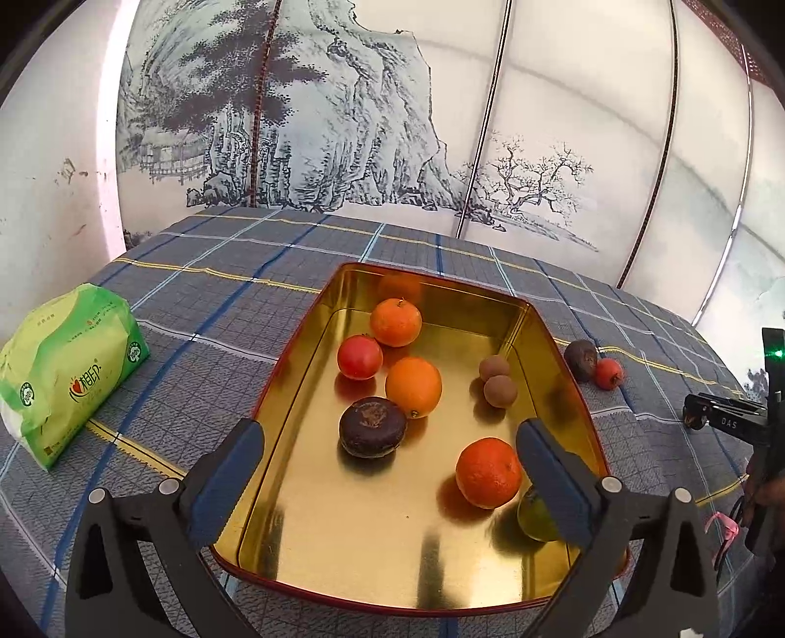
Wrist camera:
### How wide should I open the fingers to get around the red fruit at column 361, row 357?
(a) 0.7 inches
(b) 0.4 inches
(c) 1.2 inches
c

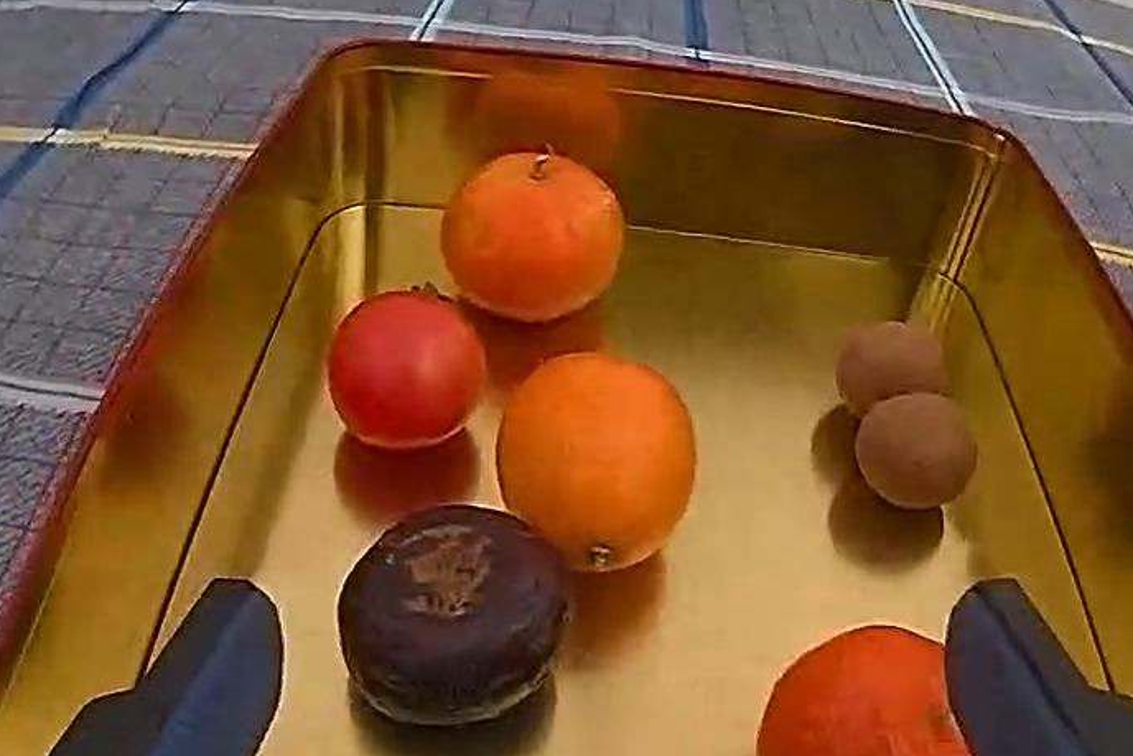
### How wide should I open the fingers to get around the dark fruit at column 453, row 618?
(a) 0.7 inches
(b) 1.4 inches
(c) 2.7 inches
b

